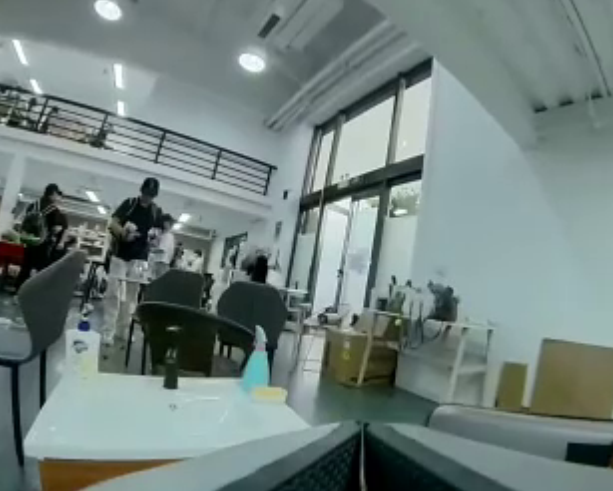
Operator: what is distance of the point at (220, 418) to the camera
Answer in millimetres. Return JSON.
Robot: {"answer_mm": 680}
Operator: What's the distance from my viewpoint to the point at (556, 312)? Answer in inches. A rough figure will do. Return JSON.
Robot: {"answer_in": 68}
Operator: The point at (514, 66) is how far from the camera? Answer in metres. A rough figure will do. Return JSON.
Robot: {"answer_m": 1.71}
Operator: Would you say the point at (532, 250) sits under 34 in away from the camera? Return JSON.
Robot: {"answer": false}
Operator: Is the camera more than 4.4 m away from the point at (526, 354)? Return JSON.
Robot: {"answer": false}
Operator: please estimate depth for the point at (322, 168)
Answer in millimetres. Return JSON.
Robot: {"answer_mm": 5967}
